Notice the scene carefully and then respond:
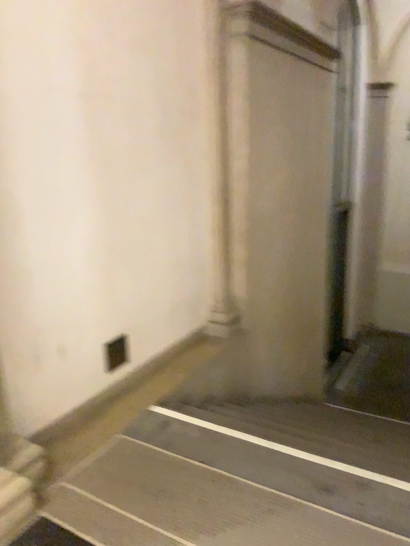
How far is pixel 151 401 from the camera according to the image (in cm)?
294

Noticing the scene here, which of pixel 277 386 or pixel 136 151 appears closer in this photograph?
pixel 136 151

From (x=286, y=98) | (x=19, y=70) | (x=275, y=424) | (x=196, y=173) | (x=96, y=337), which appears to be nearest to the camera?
(x=19, y=70)

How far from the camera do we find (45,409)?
8.13 ft

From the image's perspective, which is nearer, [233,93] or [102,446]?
[102,446]

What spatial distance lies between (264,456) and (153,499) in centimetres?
60

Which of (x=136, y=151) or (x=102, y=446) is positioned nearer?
(x=102, y=446)

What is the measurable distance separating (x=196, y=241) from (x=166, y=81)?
1193 mm

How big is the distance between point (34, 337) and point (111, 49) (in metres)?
1.68

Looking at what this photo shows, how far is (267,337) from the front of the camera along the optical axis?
4.25 m

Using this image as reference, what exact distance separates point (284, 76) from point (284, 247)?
1.54 metres

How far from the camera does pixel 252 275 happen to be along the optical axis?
3.92 m

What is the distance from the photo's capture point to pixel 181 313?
355 cm

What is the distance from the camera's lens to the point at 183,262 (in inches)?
138

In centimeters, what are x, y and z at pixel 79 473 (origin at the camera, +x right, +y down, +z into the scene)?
(-63, 100, 226)

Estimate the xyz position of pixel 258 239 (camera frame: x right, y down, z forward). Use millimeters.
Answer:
(449, -278, 3906)

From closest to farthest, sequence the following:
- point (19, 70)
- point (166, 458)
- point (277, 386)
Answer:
point (19, 70), point (166, 458), point (277, 386)

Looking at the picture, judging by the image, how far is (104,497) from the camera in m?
2.09

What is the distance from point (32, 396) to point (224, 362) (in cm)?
168

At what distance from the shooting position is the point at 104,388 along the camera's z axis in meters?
2.88

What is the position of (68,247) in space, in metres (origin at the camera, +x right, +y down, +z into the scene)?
(-0.75, -0.13, 2.50)

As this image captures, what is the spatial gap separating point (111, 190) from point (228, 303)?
158 centimetres

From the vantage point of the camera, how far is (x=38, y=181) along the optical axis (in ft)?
7.49
